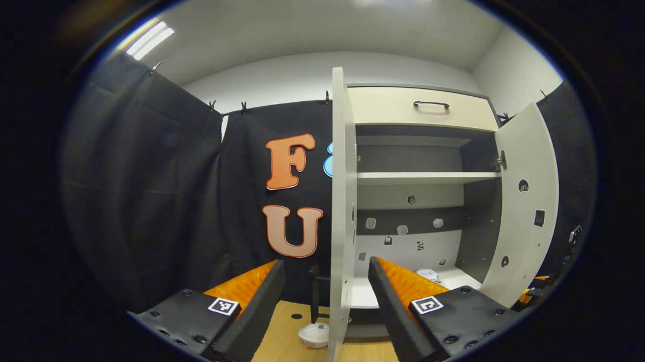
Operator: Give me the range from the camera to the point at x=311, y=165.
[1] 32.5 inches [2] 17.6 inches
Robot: 1
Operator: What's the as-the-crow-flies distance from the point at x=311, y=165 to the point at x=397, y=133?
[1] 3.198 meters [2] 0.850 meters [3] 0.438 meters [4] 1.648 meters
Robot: 3
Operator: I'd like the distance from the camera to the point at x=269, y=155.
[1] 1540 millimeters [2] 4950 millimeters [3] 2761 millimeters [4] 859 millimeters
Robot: 4
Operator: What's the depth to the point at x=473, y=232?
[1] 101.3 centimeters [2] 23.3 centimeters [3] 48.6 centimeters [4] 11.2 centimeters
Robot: 3
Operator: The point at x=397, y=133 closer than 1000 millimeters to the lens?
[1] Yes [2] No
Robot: 1
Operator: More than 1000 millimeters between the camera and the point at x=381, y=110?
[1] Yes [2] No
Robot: 2
